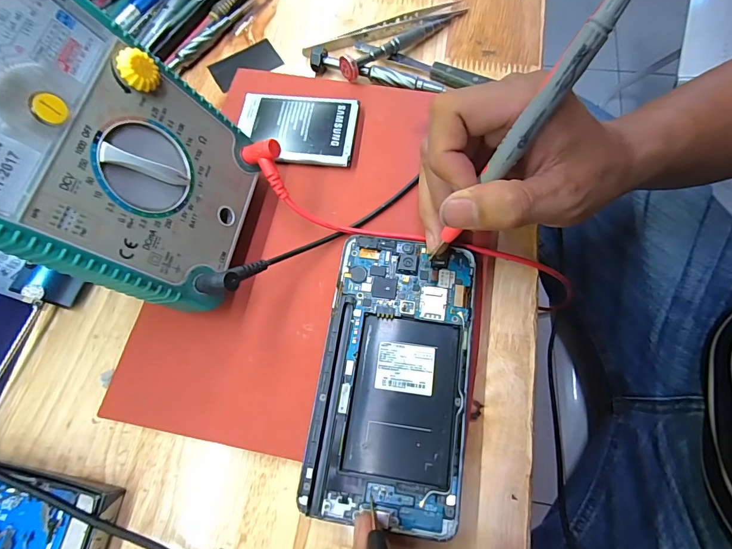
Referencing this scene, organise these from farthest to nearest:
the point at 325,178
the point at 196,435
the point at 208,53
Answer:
the point at 208,53, the point at 325,178, the point at 196,435

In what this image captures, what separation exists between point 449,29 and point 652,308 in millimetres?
326

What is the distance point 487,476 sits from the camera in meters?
0.201

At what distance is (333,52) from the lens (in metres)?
0.303

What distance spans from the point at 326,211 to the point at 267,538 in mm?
180

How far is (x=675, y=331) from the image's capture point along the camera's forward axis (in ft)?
1.239

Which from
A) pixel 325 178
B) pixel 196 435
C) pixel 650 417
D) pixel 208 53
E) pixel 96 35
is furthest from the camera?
pixel 650 417

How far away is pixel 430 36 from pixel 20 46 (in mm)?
253

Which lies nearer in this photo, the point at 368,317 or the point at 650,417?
the point at 368,317

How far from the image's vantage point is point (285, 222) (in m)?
0.241

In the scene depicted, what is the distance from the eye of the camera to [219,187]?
0.702ft

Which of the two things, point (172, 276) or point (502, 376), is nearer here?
point (172, 276)

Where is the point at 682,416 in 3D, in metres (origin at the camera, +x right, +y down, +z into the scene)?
(0.275, 0.124, 0.335)

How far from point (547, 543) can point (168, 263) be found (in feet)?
1.287

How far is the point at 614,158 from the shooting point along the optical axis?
0.635 ft

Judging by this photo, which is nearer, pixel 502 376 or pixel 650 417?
pixel 502 376

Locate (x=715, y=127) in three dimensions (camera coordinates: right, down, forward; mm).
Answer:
(211, -89, 234)

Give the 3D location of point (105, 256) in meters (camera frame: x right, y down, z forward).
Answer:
(-0.109, -0.007, 0.167)

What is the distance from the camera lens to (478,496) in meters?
0.198

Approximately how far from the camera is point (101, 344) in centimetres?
23.6

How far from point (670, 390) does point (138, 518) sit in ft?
1.396

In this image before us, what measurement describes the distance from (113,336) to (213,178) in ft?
0.377

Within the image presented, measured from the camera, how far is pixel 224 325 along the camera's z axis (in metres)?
0.227
